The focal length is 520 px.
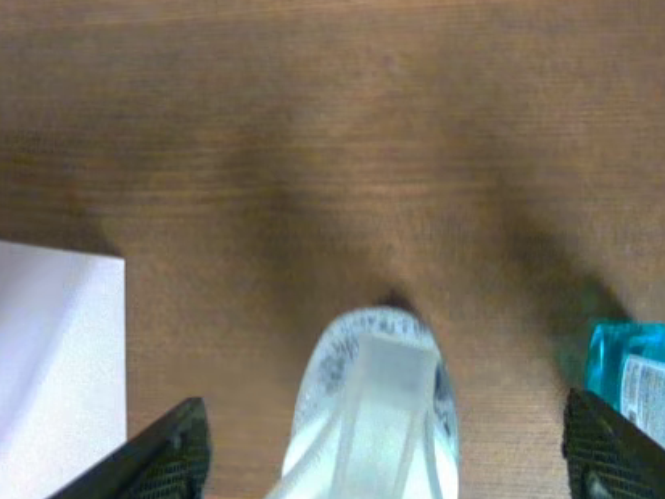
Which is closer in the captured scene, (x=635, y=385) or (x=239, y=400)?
(x=635, y=385)

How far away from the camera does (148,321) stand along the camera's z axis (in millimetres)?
266

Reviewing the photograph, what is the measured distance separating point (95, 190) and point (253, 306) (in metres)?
0.103

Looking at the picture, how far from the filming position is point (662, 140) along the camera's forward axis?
9.28 inches

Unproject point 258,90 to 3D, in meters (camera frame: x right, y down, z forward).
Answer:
(-0.037, -0.081, 0.268)

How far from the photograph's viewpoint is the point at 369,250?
0.252 meters

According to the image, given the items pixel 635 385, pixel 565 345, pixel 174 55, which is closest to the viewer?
pixel 635 385

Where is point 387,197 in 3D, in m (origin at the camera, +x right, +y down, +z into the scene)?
(0.027, -0.026, 0.253)

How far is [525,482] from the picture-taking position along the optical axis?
232 millimetres

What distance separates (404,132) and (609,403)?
151mm

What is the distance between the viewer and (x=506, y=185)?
245mm

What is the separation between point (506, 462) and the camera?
234 millimetres

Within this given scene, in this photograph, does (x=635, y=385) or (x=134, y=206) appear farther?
(x=134, y=206)

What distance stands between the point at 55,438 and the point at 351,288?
0.136 metres

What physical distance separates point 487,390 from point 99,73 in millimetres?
255

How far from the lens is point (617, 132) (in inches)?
9.42

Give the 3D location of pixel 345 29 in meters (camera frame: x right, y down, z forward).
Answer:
(0.007, -0.113, 0.264)

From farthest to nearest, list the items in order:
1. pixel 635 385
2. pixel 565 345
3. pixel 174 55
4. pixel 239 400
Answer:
pixel 174 55
pixel 239 400
pixel 565 345
pixel 635 385

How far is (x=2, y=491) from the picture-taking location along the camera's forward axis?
0.189 metres

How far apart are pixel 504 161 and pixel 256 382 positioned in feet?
0.523

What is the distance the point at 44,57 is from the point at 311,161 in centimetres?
16.0

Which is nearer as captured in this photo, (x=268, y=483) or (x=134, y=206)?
(x=268, y=483)

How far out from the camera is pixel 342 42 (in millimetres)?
264
